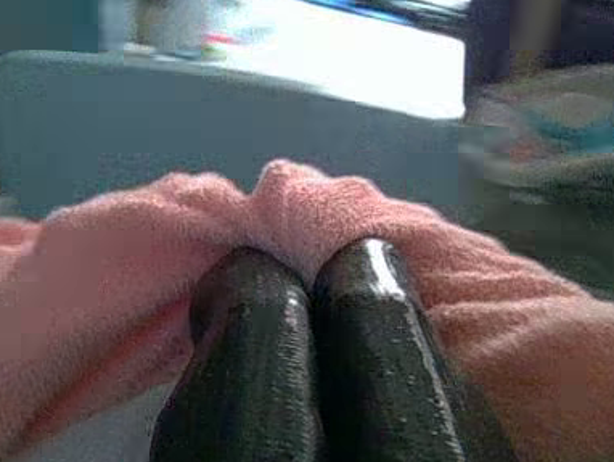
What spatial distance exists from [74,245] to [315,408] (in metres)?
0.06

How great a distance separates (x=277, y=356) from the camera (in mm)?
65

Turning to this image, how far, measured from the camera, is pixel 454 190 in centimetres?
38.7

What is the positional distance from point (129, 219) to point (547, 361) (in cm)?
6.5

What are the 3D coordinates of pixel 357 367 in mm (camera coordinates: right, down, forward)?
(5, 14, 68)

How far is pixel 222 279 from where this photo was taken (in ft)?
0.28

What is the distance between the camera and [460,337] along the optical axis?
0.09 meters

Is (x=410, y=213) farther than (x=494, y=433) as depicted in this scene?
Yes

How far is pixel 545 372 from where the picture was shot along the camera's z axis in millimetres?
80

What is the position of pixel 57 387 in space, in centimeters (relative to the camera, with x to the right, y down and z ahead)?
(-3.9, 2.4, 9.7)

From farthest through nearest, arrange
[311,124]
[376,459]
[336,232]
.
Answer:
[311,124], [336,232], [376,459]

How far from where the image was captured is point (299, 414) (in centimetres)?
6.1

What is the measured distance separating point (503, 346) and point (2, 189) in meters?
0.44

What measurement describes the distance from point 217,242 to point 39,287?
30 millimetres

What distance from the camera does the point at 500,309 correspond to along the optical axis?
0.304ft

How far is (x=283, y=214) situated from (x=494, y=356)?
1.41 inches

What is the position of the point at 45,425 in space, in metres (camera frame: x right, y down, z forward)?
(-0.040, 0.030, 0.097)

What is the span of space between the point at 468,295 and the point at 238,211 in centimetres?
3.7

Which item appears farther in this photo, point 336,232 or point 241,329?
point 336,232

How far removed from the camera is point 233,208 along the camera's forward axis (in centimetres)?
10.3

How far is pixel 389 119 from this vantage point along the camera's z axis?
1.243 ft

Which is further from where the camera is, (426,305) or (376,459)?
(426,305)

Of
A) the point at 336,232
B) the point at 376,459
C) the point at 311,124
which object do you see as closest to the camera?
the point at 376,459
